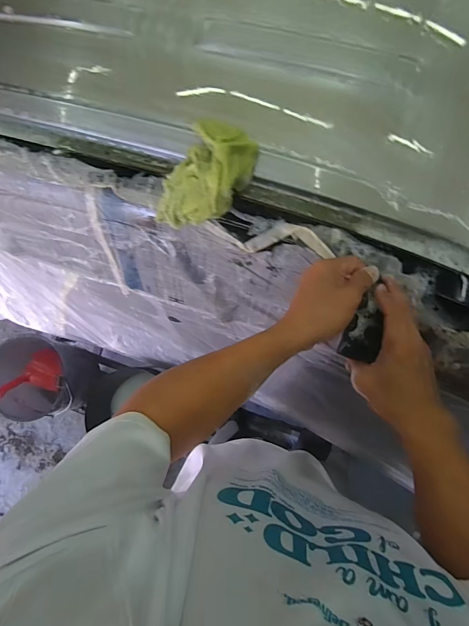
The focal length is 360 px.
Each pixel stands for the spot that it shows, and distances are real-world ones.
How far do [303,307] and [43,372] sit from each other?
4.327 feet

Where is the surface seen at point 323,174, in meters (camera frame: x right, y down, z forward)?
(0.129, -0.199, 0.541)

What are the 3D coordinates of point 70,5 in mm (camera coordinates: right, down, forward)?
(-260, -483, 594)

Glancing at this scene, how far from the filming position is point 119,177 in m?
0.553

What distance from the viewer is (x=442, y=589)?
0.248 m

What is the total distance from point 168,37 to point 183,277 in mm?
358

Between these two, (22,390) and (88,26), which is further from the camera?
(22,390)

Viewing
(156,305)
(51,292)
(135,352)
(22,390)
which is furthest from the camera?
(22,390)

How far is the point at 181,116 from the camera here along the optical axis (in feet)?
1.865

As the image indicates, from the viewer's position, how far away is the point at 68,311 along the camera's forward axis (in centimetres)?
98.7

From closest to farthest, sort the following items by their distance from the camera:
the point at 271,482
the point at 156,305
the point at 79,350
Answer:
the point at 271,482 < the point at 156,305 < the point at 79,350

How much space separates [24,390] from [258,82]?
125.4 cm

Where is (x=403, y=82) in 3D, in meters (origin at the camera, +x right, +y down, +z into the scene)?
(0.236, -0.321, 0.532)

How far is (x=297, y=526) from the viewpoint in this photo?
0.273 metres

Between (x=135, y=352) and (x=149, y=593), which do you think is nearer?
(x=149, y=593)

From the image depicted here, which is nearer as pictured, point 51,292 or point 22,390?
point 51,292

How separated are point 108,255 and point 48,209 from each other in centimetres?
12.3

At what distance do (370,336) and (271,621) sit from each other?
0.322 metres

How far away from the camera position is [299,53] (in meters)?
0.550

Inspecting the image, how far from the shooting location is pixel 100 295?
851mm

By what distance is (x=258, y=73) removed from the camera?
554 millimetres

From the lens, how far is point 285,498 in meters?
0.318

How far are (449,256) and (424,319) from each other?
0.095 m
